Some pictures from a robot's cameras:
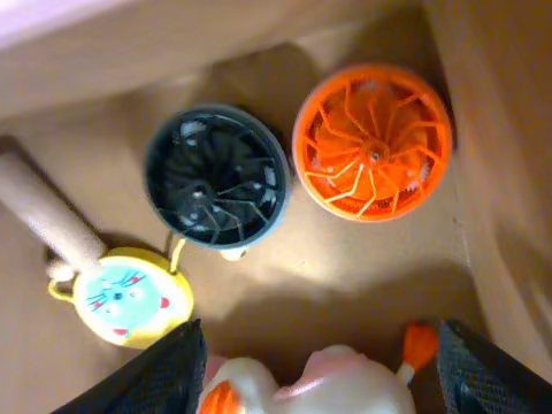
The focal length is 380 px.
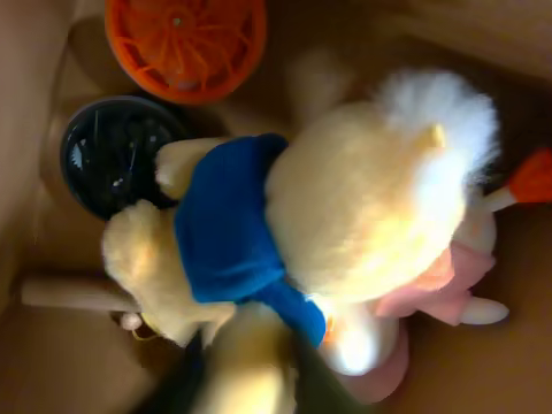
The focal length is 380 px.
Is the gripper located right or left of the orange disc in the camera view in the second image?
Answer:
Right.
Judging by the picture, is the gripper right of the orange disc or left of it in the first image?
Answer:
Left.
